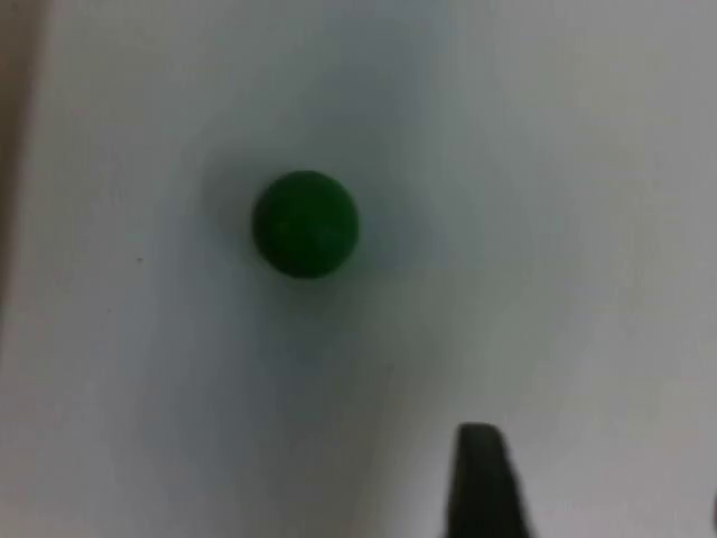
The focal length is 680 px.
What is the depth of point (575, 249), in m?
0.307
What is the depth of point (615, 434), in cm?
29.5
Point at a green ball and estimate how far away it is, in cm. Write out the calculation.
Position in the image: (305, 226)
Opposite edges: (268, 187), (343, 262)
Size in pixels = √((343 - 268)² + (262 - 187)²) = 106 px
Real size ≈ 4.3 cm
Distance = focal length · real size / size in pixels = 680 · 4.3 / 106 = 27.6 cm
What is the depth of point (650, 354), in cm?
30.0
